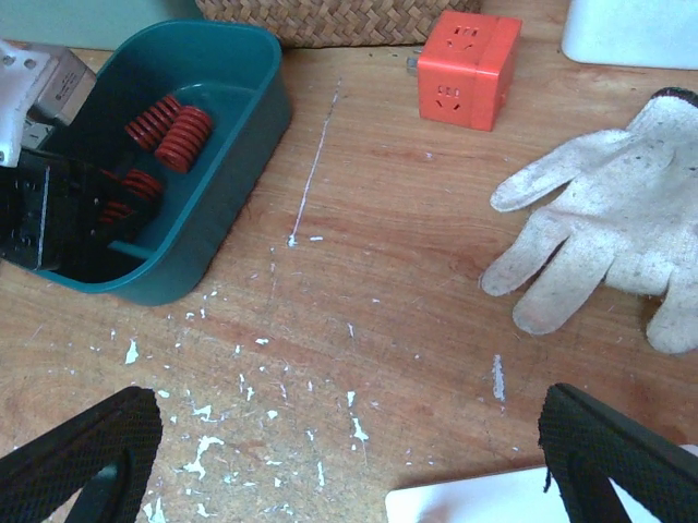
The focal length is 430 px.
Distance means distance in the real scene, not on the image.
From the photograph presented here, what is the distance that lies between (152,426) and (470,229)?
251 millimetres

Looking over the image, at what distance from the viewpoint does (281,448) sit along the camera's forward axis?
10.19 inches

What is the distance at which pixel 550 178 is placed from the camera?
28.7cm

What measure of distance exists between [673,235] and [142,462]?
10.60 inches

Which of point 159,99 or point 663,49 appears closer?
point 663,49

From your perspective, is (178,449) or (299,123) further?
(299,123)

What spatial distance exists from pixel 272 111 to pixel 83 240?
6.44 inches

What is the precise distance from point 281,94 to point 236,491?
0.933ft

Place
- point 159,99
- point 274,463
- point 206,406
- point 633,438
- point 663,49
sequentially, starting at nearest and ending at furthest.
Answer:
point 633,438 → point 274,463 → point 206,406 → point 663,49 → point 159,99

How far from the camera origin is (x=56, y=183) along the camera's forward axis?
241 millimetres

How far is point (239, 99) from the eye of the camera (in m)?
0.397

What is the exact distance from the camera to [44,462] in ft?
0.205

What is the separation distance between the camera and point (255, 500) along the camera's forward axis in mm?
249

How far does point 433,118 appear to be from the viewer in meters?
0.343

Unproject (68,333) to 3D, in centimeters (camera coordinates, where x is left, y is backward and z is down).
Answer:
(21.5, -32.5, 5.8)

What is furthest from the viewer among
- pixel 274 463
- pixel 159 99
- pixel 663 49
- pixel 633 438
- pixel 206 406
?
pixel 159 99

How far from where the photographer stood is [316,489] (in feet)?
0.804

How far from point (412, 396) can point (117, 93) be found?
1.155ft

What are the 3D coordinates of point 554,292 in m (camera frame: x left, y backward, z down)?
(-0.130, -0.261, 0.021)

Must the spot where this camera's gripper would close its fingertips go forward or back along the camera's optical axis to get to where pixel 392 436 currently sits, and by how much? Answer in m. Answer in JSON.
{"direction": "forward", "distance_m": 0.155}

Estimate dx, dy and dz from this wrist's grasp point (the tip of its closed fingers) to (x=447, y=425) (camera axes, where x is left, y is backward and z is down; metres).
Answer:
(-0.059, -0.151, 0.064)

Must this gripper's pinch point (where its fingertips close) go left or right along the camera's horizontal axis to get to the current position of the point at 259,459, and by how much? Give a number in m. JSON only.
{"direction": "left", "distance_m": 0.054}

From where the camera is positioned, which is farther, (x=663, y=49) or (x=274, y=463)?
(x=663, y=49)

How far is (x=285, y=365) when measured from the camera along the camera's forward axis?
28.2cm

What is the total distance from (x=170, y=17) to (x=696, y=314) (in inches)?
18.95

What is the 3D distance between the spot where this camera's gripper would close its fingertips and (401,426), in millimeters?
173

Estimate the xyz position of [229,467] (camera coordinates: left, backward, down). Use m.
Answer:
(0.071, -0.259, 0.129)
